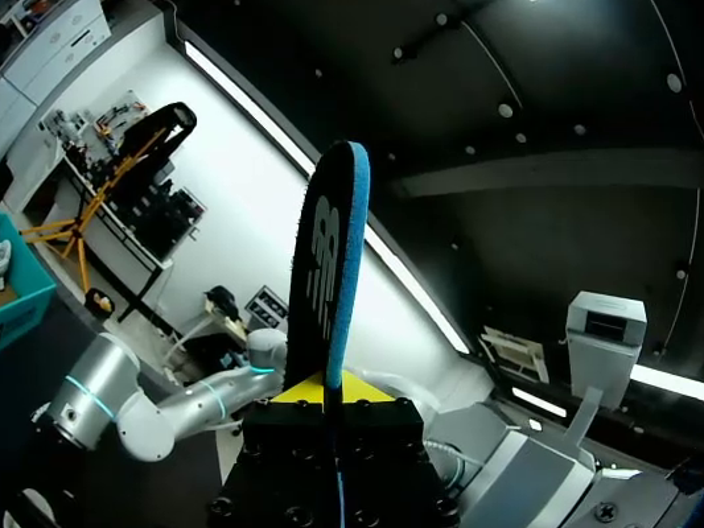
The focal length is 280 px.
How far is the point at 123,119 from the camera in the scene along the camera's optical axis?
6.639 feet

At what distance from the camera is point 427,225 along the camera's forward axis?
3.614 m

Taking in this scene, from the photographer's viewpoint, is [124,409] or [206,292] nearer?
[124,409]

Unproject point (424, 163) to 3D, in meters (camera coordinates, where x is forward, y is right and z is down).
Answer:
(2.675, 0.755, -1.033)

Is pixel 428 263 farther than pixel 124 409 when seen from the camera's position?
Yes

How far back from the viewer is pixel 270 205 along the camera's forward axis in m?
2.997

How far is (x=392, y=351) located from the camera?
401.4 cm

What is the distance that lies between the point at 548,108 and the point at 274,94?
264.8 cm

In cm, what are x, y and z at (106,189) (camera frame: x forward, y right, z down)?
(164.4, -209.9, -65.6)

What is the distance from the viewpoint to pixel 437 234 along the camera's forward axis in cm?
369.7

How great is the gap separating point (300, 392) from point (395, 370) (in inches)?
171.63

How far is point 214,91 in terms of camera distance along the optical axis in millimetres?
2547

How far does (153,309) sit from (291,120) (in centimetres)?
257.2

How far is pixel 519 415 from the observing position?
3.748 meters

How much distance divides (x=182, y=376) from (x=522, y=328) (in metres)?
4.043

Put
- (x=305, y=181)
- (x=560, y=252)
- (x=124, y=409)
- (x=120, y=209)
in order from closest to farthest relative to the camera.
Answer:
(x=124, y=409)
(x=120, y=209)
(x=560, y=252)
(x=305, y=181)

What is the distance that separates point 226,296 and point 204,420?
248.7 centimetres

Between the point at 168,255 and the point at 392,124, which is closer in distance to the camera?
the point at 168,255

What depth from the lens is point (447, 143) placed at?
2410 millimetres

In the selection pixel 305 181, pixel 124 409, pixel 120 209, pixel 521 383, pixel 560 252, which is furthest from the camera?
pixel 521 383

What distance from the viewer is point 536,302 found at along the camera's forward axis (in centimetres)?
303.3

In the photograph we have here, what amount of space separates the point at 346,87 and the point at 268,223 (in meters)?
1.774

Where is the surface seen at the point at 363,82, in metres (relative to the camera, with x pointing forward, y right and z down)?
(2.448, 0.150, -1.872)
